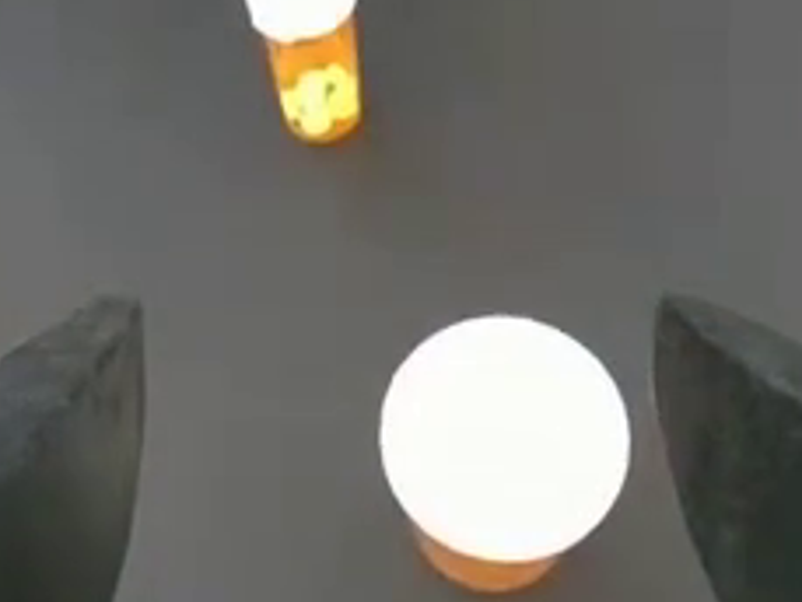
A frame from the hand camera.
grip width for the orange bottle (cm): 4
